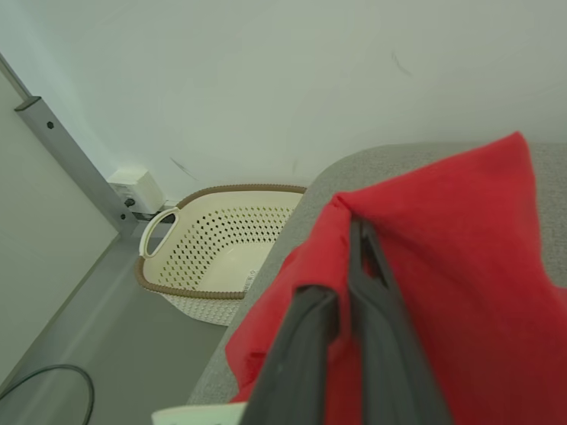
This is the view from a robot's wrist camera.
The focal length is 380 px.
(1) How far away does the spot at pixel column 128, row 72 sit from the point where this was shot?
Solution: 53.0 centimeters
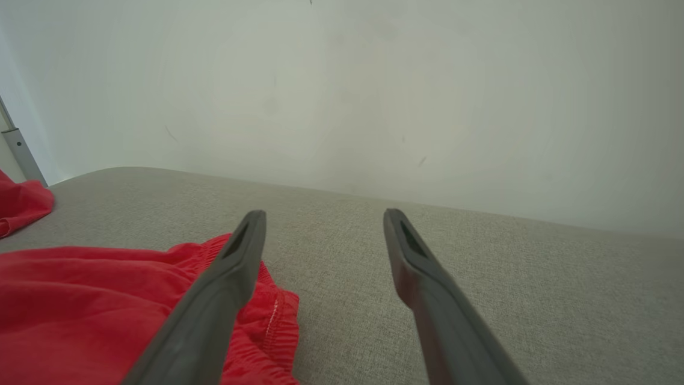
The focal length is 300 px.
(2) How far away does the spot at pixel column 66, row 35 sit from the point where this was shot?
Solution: 64.8 centimeters
